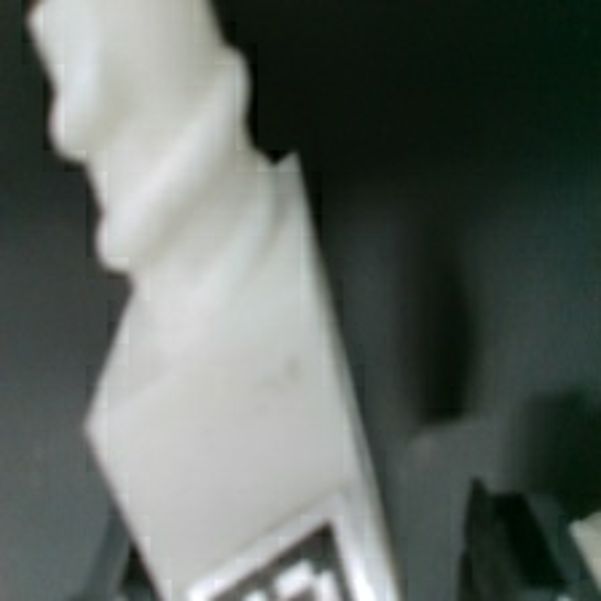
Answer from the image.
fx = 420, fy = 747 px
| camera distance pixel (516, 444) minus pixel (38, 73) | 27 mm. |
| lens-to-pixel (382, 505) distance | 98 mm. |
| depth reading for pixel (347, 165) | 78 mm. |
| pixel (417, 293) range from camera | 86 mm. |
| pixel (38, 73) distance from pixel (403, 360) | 73 mm. |
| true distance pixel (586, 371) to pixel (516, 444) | 17 mm. |
